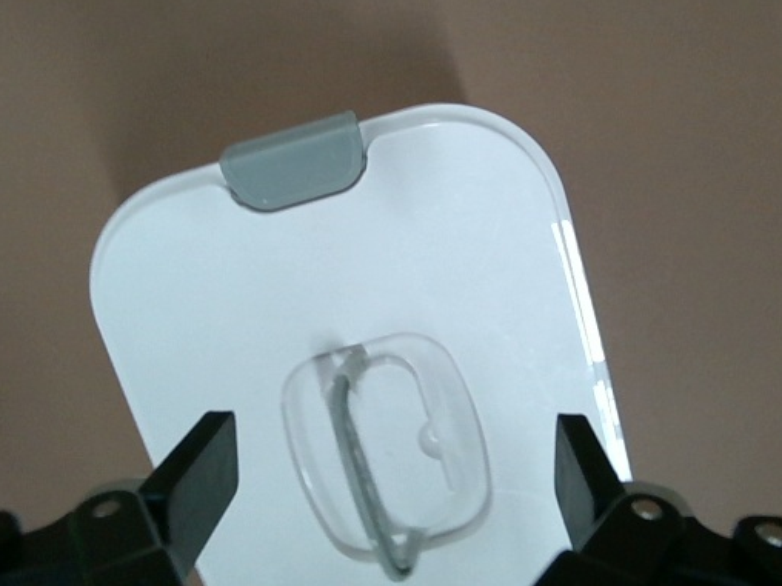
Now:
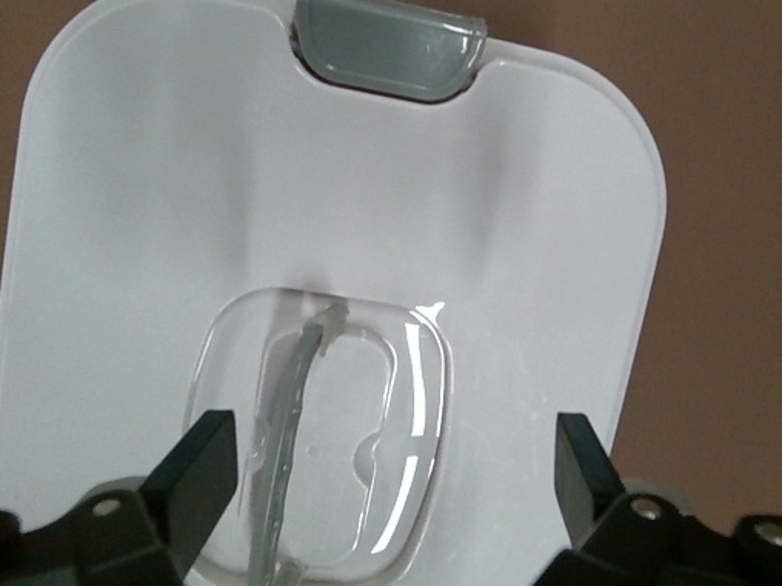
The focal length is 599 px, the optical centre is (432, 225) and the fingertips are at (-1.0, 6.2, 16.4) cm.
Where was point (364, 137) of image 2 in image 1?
[313, 234]
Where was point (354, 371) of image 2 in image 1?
[390, 388]
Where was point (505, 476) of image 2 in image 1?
[532, 412]
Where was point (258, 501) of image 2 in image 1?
[357, 501]
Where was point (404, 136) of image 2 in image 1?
[339, 220]
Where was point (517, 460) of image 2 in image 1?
[535, 399]
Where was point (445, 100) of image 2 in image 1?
[355, 183]
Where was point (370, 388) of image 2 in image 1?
[407, 394]
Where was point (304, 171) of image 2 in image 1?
[286, 275]
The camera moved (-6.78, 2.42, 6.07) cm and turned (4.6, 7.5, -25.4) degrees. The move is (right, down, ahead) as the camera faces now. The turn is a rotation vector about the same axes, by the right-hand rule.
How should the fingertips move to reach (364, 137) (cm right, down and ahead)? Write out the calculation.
Match in image 1: (313, 234)
Lens distortion: small
Corrected for the turn = (313, 234) rotated by (-4.6, -7.5, 25.4) degrees = (229, 210)
Disparity in x = 229 - 364 = -135 px
Pixels from centre = 229 - 432 = -203 px
Depth = (focal length · move right - pixels from centre · move ahead) / disparity = (599 · (-6.78) - (-203) · 6.07) / (-135) = (-4061.22 - (-1232.21)) / (-135) = -2829.01 / (-135) = 21.0 cm
Right of the camera = (x - centre x) · depth / focal length = (364 - 432) · 21.0 / 599 = -2.4 cm
Down from the camera = (y - centre y) · depth / focal length = (137 - 225) · 21.0 / 599 = -3.1 cm
From the fingertips = (right, down, depth) - fingertips = (-2.4, -3.1, 21.0) - (-1.0, 6.2, 16.4) = (-1.4, -9.3, 4.6) cm
Between the fingers? no
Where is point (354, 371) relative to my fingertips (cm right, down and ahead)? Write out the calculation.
Match in image 1: (390, 388)
Lens distortion: small
Corrected for the turn = (390, 388) rotated by (-4.6, -7.5, 25.4) degrees = (230, 391)
Disparity in x = 230 - 354 = -124 px
Pixels from centre = 230 - 432 = -202 px
Depth = (focal length · move right - pixels from centre · move ahead) / disparity = (599 · (-6.78) - (-202) · 6.07) / (-124) = (-4061.22 - (-1226.14)) / (-124) = -2835.08 / (-124) = 22.9 cm
Right of the camera = (x - centre x) · depth / focal length = (354 - 432) · 22.9 / 599 = -3.0 cm
Down from the camera = (y - centre y) · depth / focal length = (371 - 225) · 22.9 / 599 = 5.6 cm
From the fingertips = (right, down, depth) - fingertips = (-3.0, 5.6, 22.9) - (-1.0, 6.2, 16.4) = (-2.0, -0.6, 6.5) cm
Between the fingers? no
